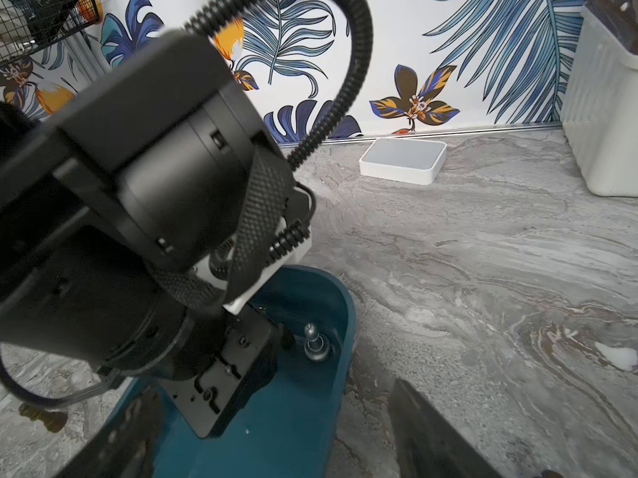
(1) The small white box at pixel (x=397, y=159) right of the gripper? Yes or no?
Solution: yes
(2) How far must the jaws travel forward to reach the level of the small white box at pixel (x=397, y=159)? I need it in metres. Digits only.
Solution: 0.361
